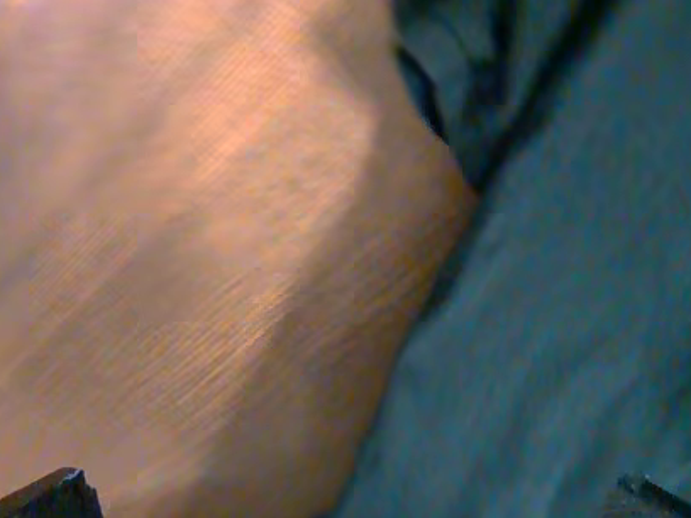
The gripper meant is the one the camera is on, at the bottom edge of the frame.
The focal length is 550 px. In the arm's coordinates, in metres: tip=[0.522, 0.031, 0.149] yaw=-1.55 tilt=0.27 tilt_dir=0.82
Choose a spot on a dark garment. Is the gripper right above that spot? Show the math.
Dark garment: pixel (668, 129)
Spot straight below the gripper: (420, 296)
Gap right in the picture ≈ 0.089 m
Gap up in the picture ≈ 0.070 m
Picture right, in the arm's axes = (cos(yaw), sin(yaw)) = (cos(-1.55), sin(-1.55)) = (0.021, -1.000)
Picture up, in the arm's axes = (-sin(yaw), cos(yaw)) = (1.000, 0.021)
Move = gap right × picture right + gap up × picture up = 0.089 × (0.021, -1.000) + 0.070 × (1.000, 0.021) = (0.072, -0.088) m
Goal = tip + move = (0.522, 0.031) + (0.072, -0.088) = (0.594, -0.057) m
Length of the move = √(0.072² + (-0.088)²) = 0.114 m
Lined up (within 0.02 m)? 0.114 ≥ 0.02, so no
